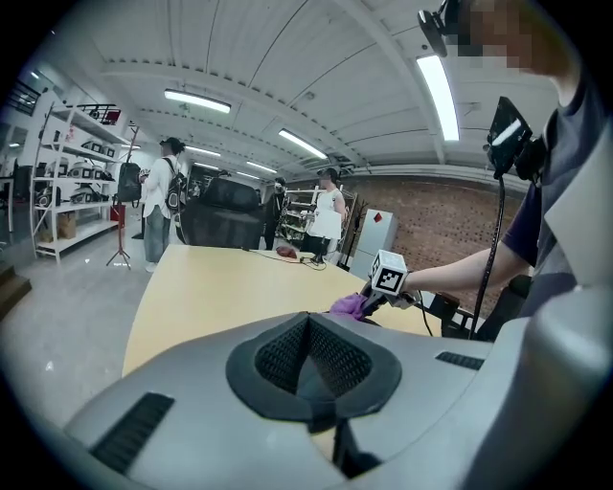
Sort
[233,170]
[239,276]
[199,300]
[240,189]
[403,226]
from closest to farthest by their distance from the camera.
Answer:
[199,300] < [239,276] < [240,189] < [403,226] < [233,170]

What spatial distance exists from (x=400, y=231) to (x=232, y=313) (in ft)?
10.70

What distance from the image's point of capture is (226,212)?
0.80 m

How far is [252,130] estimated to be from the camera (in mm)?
3047

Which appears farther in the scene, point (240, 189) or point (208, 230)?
point (240, 189)

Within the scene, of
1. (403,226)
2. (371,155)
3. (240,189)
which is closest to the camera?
(240,189)

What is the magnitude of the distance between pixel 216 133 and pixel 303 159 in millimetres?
2614

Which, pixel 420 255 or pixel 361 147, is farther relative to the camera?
pixel 361 147

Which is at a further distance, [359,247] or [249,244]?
[359,247]

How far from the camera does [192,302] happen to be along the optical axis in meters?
0.31

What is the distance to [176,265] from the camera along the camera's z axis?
445mm

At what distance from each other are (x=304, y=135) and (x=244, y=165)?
122.96 inches

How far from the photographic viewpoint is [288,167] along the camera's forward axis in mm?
4881

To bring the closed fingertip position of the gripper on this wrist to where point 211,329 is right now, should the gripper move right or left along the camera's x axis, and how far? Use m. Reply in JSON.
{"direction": "left", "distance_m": 0.221}

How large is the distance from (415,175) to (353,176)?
65.83 inches

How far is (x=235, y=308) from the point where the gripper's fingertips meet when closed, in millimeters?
345

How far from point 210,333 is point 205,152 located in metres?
6.07

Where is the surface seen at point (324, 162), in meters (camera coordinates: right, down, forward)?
(0.527, -2.383, 3.910)

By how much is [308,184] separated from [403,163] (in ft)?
10.01

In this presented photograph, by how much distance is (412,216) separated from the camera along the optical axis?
254.5 centimetres

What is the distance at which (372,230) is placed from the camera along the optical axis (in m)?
2.63

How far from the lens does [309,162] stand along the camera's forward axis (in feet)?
13.83

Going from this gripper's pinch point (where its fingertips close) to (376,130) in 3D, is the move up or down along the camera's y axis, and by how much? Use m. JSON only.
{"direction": "up", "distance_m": 2.112}

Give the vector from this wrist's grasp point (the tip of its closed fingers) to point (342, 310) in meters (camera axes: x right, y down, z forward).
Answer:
(0.096, 0.144, 0.278)

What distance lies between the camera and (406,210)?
264.5 centimetres

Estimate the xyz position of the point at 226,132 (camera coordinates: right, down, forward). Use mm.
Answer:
(-2152, -2985, 3032)

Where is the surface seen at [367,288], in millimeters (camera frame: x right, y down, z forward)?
(184, 138, 404)
